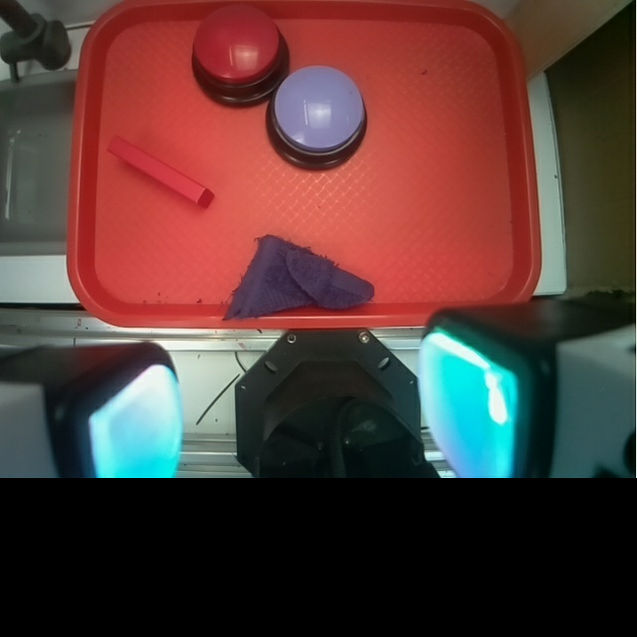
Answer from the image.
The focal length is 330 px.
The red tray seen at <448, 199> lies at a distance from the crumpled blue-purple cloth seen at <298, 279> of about 15.2 cm.
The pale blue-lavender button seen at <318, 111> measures 7.5 cm across.
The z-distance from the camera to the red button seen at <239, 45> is 25.7 cm.
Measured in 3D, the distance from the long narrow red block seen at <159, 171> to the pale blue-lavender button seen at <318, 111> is 13.4 cm.
